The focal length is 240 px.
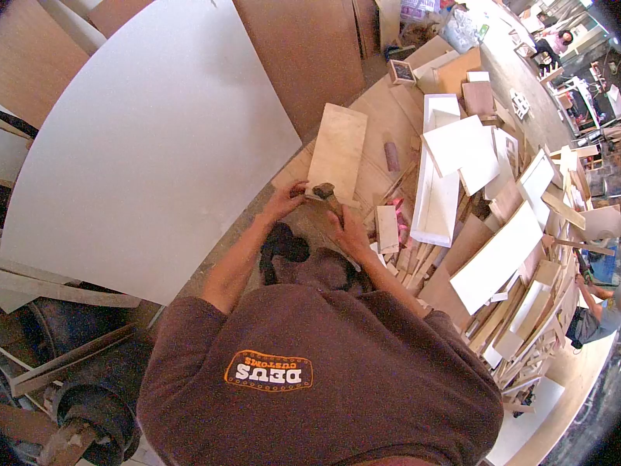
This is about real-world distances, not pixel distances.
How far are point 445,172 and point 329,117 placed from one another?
41.5 centimetres

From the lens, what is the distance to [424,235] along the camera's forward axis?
62.6cm

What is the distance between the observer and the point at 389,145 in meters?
0.747

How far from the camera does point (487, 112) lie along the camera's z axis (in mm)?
787

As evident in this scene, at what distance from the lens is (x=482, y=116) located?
0.783 m

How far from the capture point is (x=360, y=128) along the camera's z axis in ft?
2.355

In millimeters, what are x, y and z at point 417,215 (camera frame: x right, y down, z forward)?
(314, -49, 646)

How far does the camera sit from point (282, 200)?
60.1cm

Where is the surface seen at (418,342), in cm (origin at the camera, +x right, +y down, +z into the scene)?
(17.9, 18.2, 33.7)

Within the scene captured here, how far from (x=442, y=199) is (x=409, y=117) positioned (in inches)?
13.06

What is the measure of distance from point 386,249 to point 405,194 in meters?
0.205

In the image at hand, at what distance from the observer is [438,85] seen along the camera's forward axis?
715 mm

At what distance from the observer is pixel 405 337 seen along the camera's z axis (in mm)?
342

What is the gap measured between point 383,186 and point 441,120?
1.192 ft

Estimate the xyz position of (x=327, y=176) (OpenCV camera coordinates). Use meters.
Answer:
(0.053, -0.170, 0.708)

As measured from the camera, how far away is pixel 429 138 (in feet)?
2.085

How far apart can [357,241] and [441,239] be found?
26.8 centimetres
